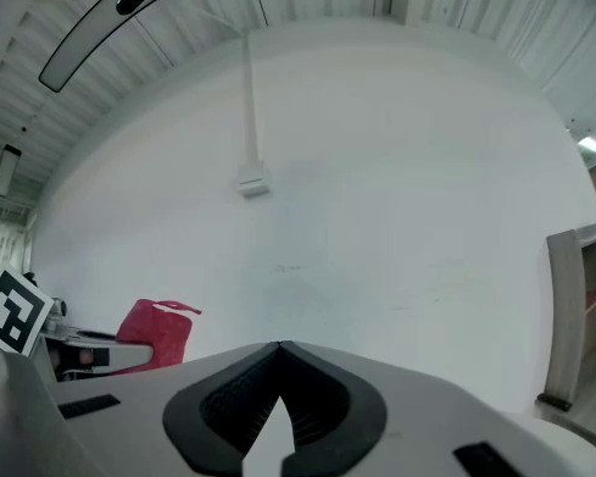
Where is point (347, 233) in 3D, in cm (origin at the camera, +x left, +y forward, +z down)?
(-12.4, 45.2, -1.3)

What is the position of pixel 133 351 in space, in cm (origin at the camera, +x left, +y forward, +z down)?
(17.7, 13.5, 12.1)

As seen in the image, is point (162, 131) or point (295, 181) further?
point (162, 131)

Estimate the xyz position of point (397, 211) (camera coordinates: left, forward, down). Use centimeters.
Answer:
(-25.7, 44.5, -7.0)

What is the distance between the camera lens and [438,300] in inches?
15.08

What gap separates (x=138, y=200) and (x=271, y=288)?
2.157 feet

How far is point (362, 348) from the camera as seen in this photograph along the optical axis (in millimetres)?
385

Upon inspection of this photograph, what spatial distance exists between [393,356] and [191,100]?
1.21m

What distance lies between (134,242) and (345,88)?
0.96 m

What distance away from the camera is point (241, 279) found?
1.520 feet

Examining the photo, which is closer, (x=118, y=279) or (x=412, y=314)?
(x=412, y=314)

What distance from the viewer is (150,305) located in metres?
0.18

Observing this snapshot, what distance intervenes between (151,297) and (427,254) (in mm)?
828

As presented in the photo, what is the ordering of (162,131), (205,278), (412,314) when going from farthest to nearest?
(162,131) → (205,278) → (412,314)

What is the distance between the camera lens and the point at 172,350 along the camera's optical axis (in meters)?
0.18

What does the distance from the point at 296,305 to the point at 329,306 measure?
0.260 ft

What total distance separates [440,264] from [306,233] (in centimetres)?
35.2

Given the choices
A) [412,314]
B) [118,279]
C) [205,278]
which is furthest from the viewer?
[118,279]

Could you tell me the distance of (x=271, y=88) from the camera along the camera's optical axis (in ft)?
1.98

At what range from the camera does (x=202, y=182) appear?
55.0 cm

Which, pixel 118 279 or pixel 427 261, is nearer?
pixel 427 261

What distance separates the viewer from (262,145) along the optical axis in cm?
54.4

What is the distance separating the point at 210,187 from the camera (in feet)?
1.77
